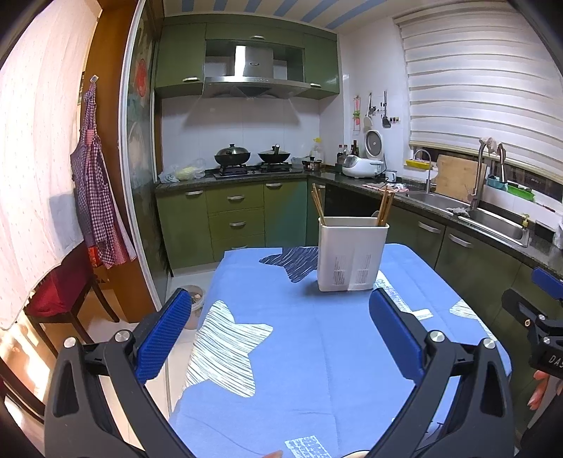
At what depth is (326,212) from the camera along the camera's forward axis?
169.0 cm

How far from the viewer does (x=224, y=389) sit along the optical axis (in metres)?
0.247

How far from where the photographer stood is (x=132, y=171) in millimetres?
1004

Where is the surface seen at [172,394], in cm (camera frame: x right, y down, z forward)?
(-52.6, 80.6, 73.6)

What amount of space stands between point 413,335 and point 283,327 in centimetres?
34.1

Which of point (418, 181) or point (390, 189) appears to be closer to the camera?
point (390, 189)

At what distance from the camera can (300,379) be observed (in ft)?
0.875

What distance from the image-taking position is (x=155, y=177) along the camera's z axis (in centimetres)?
158.6

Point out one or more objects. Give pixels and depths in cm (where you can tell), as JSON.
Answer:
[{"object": "sink", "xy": [493, 218]}, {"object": "blue star cloth", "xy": [299, 352], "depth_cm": 31.7}, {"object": "white plastic utensil holder", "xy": [352, 253], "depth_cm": 42.9}, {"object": "wooden chair", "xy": [67, 296]}]

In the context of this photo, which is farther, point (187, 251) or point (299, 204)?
point (299, 204)

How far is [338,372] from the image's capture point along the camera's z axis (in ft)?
0.894

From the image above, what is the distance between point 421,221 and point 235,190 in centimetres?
133.0

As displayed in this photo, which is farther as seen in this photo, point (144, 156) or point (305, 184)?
point (305, 184)

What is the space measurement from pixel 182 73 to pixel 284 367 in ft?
6.581

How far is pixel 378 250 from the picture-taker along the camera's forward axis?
426 mm

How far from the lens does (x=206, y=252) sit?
1790mm

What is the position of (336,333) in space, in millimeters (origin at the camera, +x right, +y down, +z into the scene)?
(104, 187, 354)

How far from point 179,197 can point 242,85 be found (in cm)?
107.8
